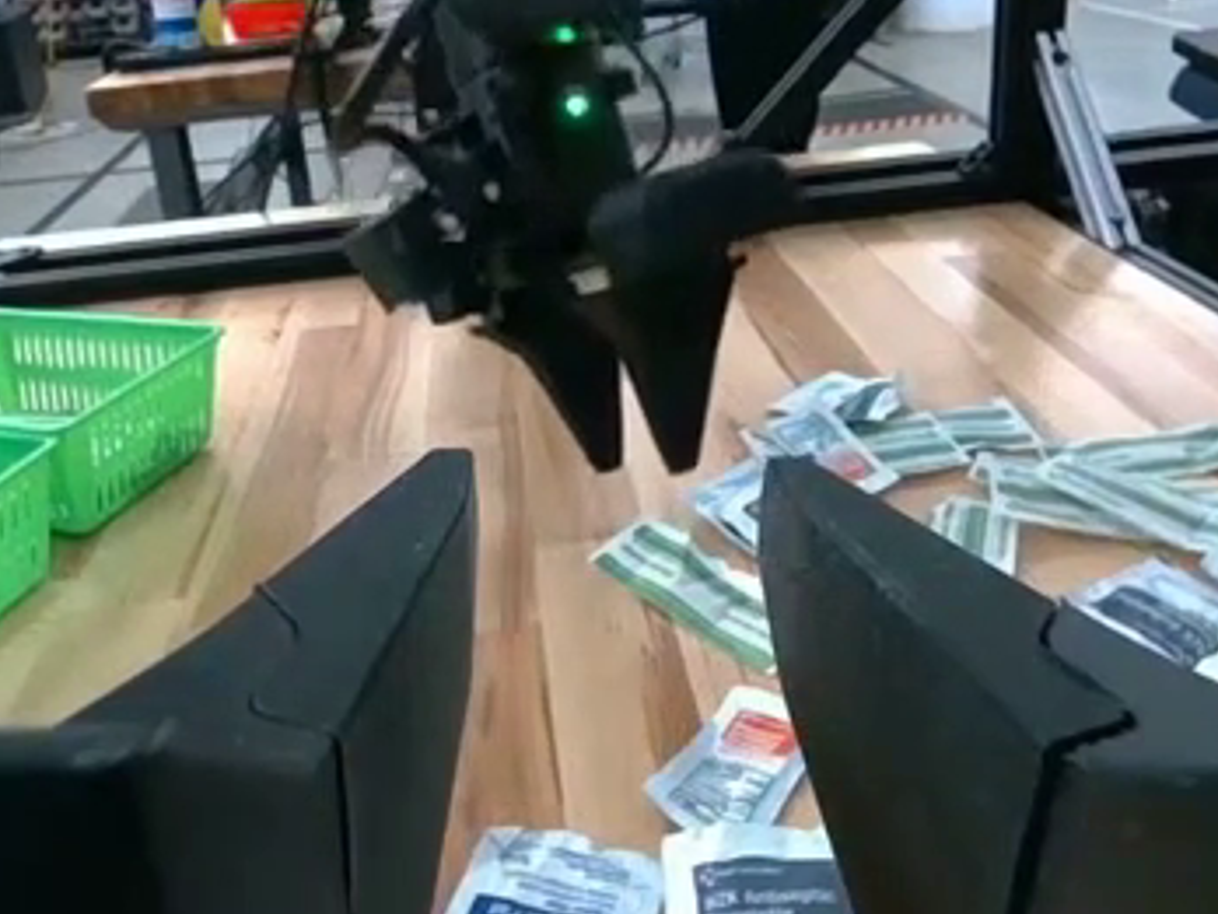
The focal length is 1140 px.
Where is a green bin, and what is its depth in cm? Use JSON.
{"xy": [82, 369], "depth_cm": 57.0}
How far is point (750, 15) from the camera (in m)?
2.086
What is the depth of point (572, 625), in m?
0.393
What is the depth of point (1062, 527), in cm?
41.3
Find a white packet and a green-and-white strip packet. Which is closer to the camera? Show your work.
White packet: at (726, 782), depth ≈ 31.8 cm
Green-and-white strip packet: at (992, 527), depth ≈ 41.8 cm
Comparison: 31.8 < 41.8
Answer: white packet
